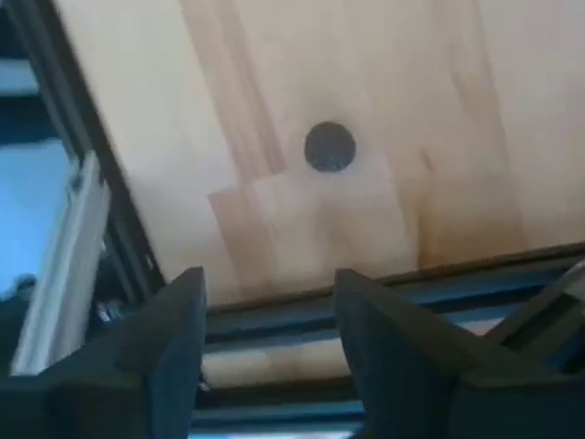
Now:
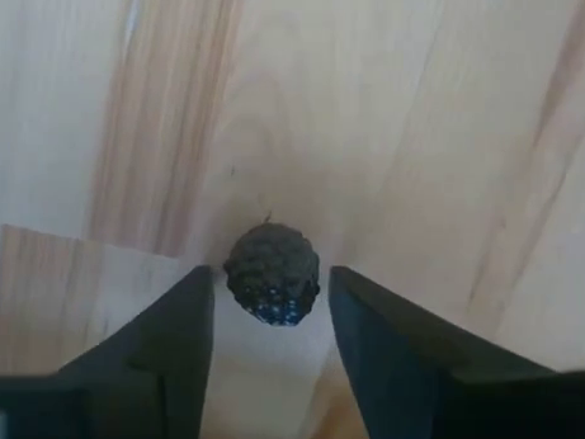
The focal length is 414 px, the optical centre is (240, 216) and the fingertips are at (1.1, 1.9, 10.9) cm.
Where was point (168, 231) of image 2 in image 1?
[273, 159]
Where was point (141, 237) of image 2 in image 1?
[263, 170]
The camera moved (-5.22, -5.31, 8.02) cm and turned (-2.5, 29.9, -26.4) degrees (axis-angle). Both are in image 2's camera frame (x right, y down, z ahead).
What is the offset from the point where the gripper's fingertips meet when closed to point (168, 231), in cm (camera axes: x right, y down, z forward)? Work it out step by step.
Same point in image 1: (273, 159)
Lens distortion: small
Without the rotation = (273, 159) rotated by (2.5, -29.9, 26.4) degrees = (82, 105)
Disparity in y = 105 - 231 = -126 px
Pixels from centre = 105 - 216 = -111 px
Depth = (focal length · move down - pixels from centre · move ahead) / disparity = (414 · (-5.31) - (-111) · 8.02) / (-126) = (-2198.34 - (-890.22)) / (-126) = -1308.12 / (-126) = 10.4 cm
Right of the camera = (x - centre x) · depth / focal length = (168 - 240) · 10.4 / 414 = -1.8 cm
Down from the camera = (y - centre y) · depth / focal length = (231 - 216) · 10.4 / 414 = 0.4 cm
From the fingertips = (right, down, depth) - fingertips = (-1.8, 0.4, 10.4) - (1.1, 1.9, 10.9) = (-2.9, -1.5, -0.5) cm
Between the fingers? maybe
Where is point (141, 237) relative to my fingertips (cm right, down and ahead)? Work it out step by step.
Same point in image 1: (263, 170)
Lens distortion: small
Without the rotation = (263, 170) rotated by (2.5, -29.9, 26.4) degrees = (66, 110)
Disparity in y = 110 - 237 = -127 px
Pixels from centre = 110 - 216 = -106 px
Depth = (focal length · move down - pixels from centre · move ahead) / disparity = (414 · (-5.31) - (-106) · 8.02) / (-127) = (-2198.34 - (-850.12)) / (-127) = -1348.22 / (-127) = 10.6 cm
Right of the camera = (x - centre x) · depth / focal length = (141 - 240) · 10.6 / 414 = -2.5 cm
Down from the camera = (y - centre y) · depth / focal length = (237 - 216) · 10.6 / 414 = 0.5 cm
From the fingertips = (right, down, depth) - fingertips = (-2.5, 0.5, 10.6) - (1.1, 1.9, 10.9) = (-3.6, -1.4, -0.3) cm
Between the fingers? maybe
